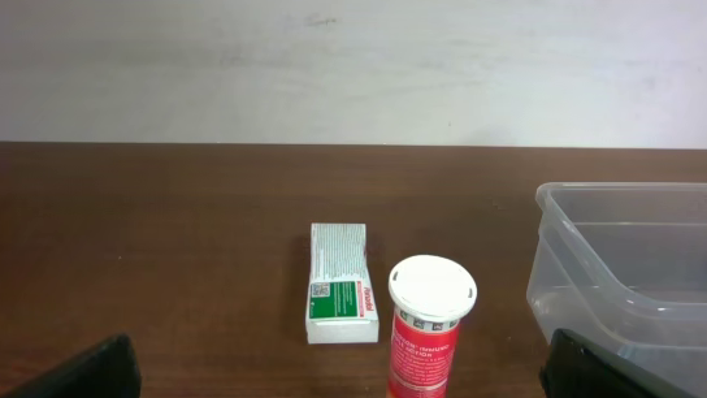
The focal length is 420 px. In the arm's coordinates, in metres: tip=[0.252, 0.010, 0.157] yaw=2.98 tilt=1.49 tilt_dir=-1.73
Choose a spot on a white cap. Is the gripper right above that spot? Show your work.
White cap: at (432, 282)
Going straight down, the gripper lands: below the picture
Offset right in the picture ≈ 0.035 m
Offset up in the picture ≈ 0.061 m
Picture right, in the arm's axes = (cos(yaw), sin(yaw)) = (cos(2.98), sin(2.98)) = (-0.987, 0.161)
Picture up, in the arm's axes = (-sin(yaw), cos(yaw)) = (-0.161, -0.987)
Move = offset right · picture right + offset up · picture up = 0.035 · (-0.987, 0.161) + 0.061 · (-0.161, -0.987) = (-0.044, -0.055) m
Target = tip + move = (0.252, 0.010) + (-0.044, -0.055) = (0.208, -0.045) m
Distance to move = √((-0.044)² + (-0.055)²) = 0.070 m
Lined up (within 0.02 m)? 0.070 ≥ 0.02, so no
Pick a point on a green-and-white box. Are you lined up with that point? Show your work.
Green-and-white box: at (342, 319)
Going straight down, the gripper lands: below the picture
Offset right in the picture ≈ 0.000 m
Offset up in the picture ≈ 0.148 m
Picture right, in the arm's axes = (cos(yaw), sin(yaw)) = (cos(2.98), sin(2.98)) = (-0.987, 0.161)
Picture up, in the arm's axes = (-sin(yaw), cos(yaw)) = (-0.161, -0.987)
Move = offset right · picture right + offset up · picture up = 0.000 · (-0.987, 0.161) + 0.148 · (-0.161, -0.987) = (-0.024, -0.146) m
Target = tip + move = (0.252, 0.010) + (-0.024, -0.146) = (0.228, -0.136) m
Distance to move = √((-0.024)² + (-0.146)²) = 0.148 m
Lined up (within 0.02 m)? 0.148 ≥ 0.02, so no
